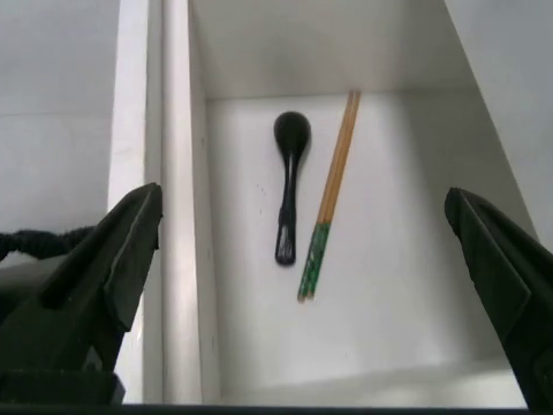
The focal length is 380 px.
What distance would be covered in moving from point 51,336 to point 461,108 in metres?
0.451

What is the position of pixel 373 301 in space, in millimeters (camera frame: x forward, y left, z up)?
(340, -88, -85)

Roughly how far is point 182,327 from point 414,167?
11.53 inches

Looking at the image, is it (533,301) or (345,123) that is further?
(345,123)

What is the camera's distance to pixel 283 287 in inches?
13.34

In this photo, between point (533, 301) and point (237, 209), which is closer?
point (533, 301)

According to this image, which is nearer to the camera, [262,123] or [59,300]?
[59,300]

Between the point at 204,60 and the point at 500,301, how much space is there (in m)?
0.319

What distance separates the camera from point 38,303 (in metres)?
0.074

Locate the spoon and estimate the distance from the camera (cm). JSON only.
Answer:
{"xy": [288, 183], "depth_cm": 36.5}

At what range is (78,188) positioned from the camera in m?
0.761

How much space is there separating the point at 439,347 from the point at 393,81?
0.269 m

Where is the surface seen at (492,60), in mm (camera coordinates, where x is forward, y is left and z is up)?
(198, -114, 78)

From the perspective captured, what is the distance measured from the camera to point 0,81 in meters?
0.859

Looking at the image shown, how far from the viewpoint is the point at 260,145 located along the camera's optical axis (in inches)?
15.55

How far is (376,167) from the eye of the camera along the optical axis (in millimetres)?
392

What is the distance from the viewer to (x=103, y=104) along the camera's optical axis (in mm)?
853

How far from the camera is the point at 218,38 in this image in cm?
32.4
